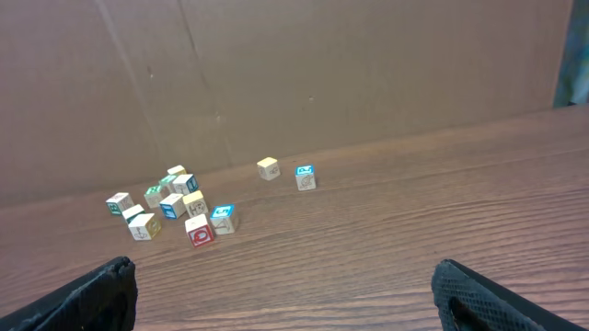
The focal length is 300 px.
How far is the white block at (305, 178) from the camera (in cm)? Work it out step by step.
Real size ≈ 4.1 cm
Opposite edges: (303, 165), (307, 190)
Size in the image = sqrt((307 - 303)^2 + (190 - 165)^2) = 25 px
Distance from the camera = focal length * real size / size in the image = 300 * 4.1 / 25 = 49.2 cm
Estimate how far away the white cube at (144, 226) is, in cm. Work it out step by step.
Real size ≈ 4.6 cm
Opposite edges: (134, 237), (154, 217)
Size in the image = sqrt((154 - 134)^2 + (237 - 217)^2) = 28 px
Distance from the camera = focal length * real size / size in the image = 300 * 4.6 / 28 = 49.3 cm
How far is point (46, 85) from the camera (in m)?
0.589
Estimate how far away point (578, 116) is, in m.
0.517
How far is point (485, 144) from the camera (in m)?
0.499
